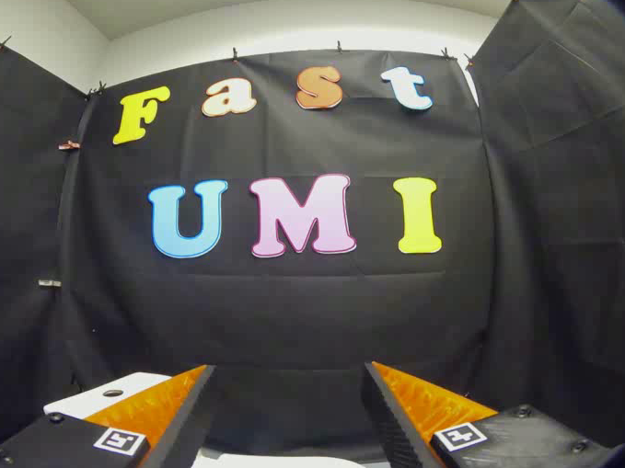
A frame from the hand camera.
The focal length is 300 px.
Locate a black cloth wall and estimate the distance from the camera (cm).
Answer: (283,312), 85.5 cm
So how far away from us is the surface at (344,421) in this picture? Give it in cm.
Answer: 80.5 cm
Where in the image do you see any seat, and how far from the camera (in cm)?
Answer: I don't see any seat in this image.
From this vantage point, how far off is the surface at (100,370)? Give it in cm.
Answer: 82.7 cm
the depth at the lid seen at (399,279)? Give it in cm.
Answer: I'd need a view that shows the lid, and this one doesn't.
